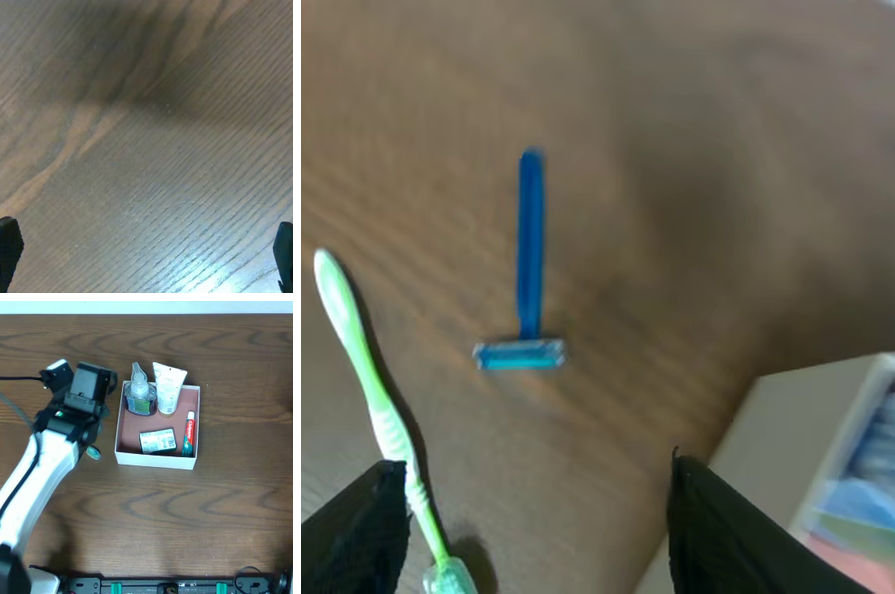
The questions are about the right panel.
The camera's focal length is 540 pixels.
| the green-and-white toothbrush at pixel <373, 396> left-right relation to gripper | left |
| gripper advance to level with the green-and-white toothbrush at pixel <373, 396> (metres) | 0.13 |
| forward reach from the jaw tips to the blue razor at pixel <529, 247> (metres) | 0.19 |
